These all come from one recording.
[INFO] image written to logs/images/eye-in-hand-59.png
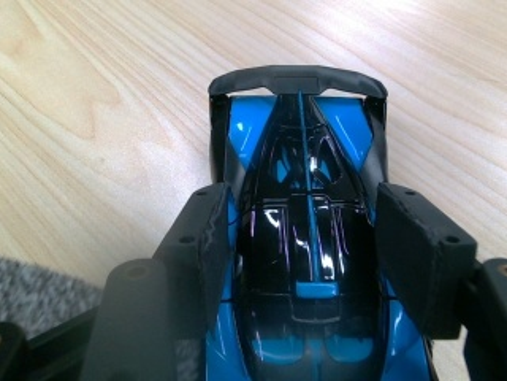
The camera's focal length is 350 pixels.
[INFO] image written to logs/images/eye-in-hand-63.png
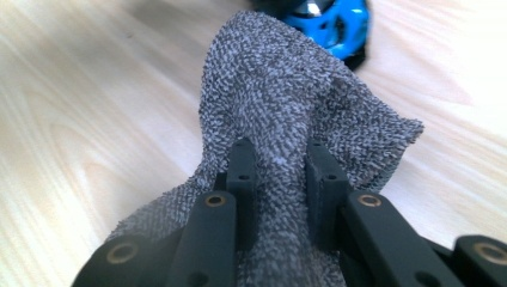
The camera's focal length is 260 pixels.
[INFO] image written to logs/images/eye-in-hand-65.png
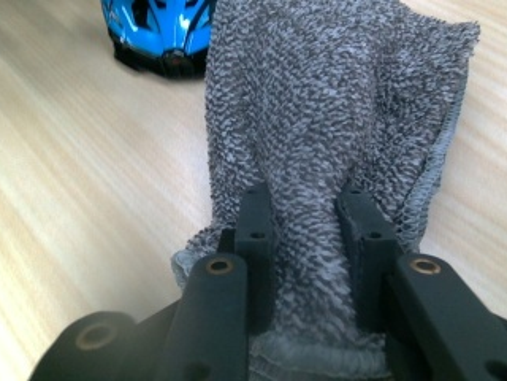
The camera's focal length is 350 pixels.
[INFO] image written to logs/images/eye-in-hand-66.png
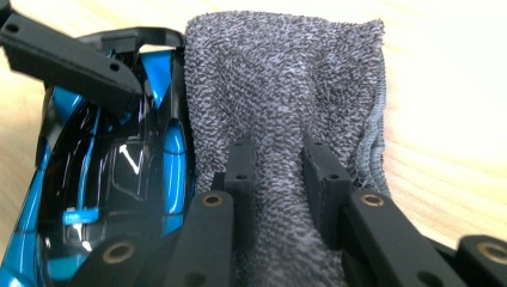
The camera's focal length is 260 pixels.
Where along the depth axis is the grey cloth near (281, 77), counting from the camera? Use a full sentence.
Relative to the camera, the grey cloth near (281, 77) sits at a depth of 8.9 centimeters.
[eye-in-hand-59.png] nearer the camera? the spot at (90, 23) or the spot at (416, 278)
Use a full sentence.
Out of the spot at (90, 23) and the spot at (416, 278), closest to the camera is the spot at (416, 278).
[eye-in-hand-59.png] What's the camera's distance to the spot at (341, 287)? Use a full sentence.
The camera sees the spot at (341, 287) at a depth of 8.1 centimeters.
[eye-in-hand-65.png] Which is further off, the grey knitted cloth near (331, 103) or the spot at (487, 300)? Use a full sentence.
Between the grey knitted cloth near (331, 103) and the spot at (487, 300), the greater distance from the camera belongs to the spot at (487, 300).
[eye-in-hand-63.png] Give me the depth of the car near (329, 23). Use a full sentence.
The car near (329, 23) has a depth from the camera of 14.6 centimeters.
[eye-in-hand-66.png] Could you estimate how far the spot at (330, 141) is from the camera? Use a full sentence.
The distance from the camera to the spot at (330, 141) is 9.6 centimeters.
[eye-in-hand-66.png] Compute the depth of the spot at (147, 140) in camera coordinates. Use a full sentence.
The spot at (147, 140) has a depth from the camera of 10.0 centimeters.
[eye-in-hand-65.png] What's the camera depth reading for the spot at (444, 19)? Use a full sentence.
In camera coordinates, the spot at (444, 19) has a depth of 16.3 centimeters.
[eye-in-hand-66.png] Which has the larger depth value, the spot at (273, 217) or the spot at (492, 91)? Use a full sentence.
Comparing the spot at (273, 217) with the spot at (492, 91), the object at greater depth is the spot at (492, 91).
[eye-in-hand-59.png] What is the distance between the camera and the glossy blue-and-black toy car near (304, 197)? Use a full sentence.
The z-distance from the camera to the glossy blue-and-black toy car near (304, 197) is 9.1 centimeters.
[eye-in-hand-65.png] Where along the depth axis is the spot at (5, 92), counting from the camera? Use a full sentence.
Relative to the camera, the spot at (5, 92) sits at a depth of 16.7 centimeters.
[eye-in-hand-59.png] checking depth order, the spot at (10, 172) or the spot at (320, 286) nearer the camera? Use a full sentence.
Comparing how far the spot at (10, 172) and the spot at (320, 286) are from the camera, the nearer is the spot at (320, 286).
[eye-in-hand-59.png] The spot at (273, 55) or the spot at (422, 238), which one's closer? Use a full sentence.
Of the spot at (422, 238) and the spot at (273, 55), the camera is closer to the spot at (422, 238).
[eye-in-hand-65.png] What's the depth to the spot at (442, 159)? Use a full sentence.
The spot at (442, 159) lies at roughly 10.0 centimeters from the camera.
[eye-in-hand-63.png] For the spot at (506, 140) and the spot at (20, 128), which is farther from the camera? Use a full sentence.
As for the spot at (506, 140) and the spot at (20, 128), the farther away is the spot at (20, 128).
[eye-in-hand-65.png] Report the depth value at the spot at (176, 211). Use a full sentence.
From where the picture was taken, the spot at (176, 211) is about 13.5 centimeters away.
